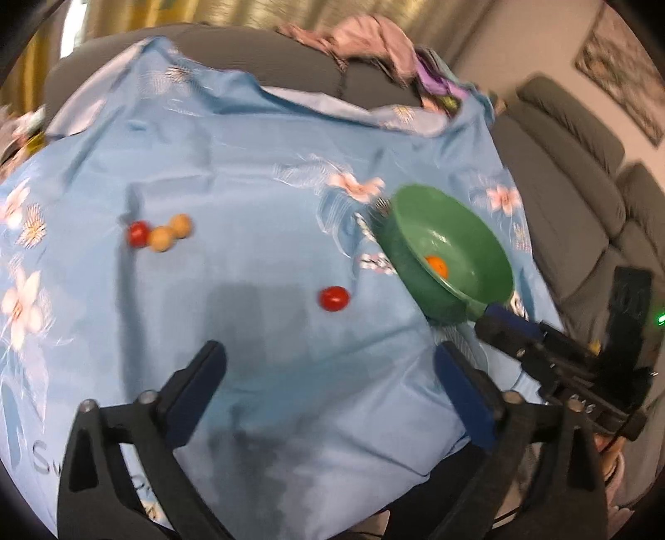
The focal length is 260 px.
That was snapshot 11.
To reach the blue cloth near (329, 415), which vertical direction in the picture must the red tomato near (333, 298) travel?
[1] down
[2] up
1
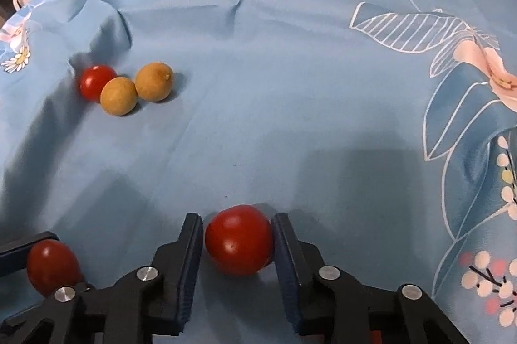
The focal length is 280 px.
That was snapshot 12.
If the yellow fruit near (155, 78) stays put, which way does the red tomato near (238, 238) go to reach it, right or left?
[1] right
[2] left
2
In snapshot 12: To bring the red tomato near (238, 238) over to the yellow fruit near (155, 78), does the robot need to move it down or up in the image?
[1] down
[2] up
2
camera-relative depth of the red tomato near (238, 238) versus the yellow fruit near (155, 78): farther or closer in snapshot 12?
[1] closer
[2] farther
1
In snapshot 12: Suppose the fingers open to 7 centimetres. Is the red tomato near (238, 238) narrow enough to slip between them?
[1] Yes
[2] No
1
